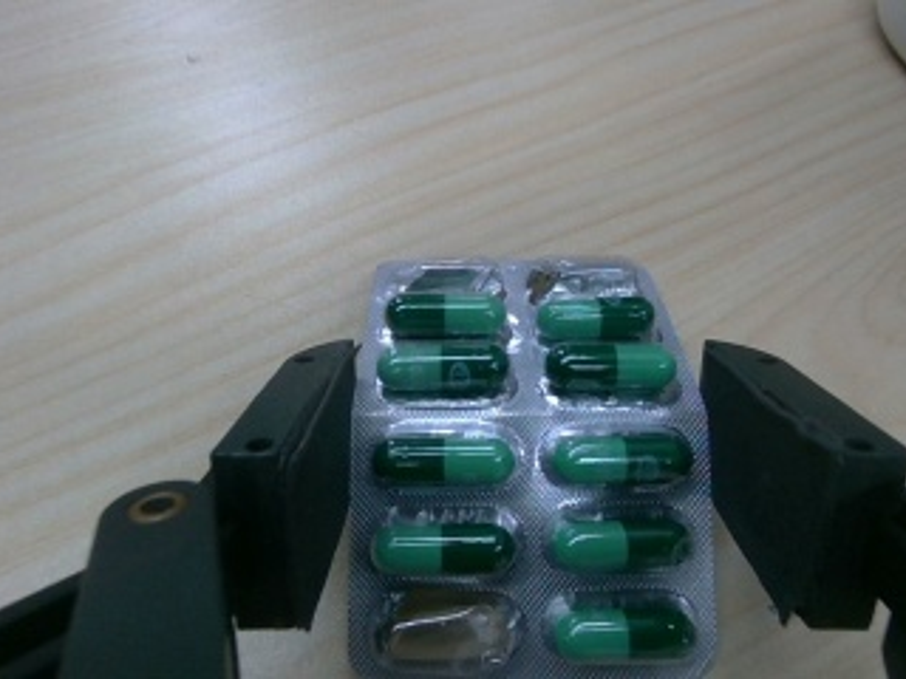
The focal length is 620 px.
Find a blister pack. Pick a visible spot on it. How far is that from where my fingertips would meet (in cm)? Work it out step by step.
Where the fingertips would meet: pixel (531, 380), depth: about 11.4 cm
Blister pack: pixel (530, 473), depth: about 8.6 cm
Ahead = object depth - fingertip depth = 8.6 - 11.4 = -2.8 cm
Right of the fingertips: about -0.2 cm
Down from the fingertips: about 1.1 cm
Distance = sqrt(ahead^2 + right^2 + down^2) = sqrt((-2.8)^2 + (-0.2)^2 + 1.1^2) = 3.0 cm
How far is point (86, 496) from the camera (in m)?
0.111
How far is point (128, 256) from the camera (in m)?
0.139
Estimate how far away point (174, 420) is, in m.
0.119
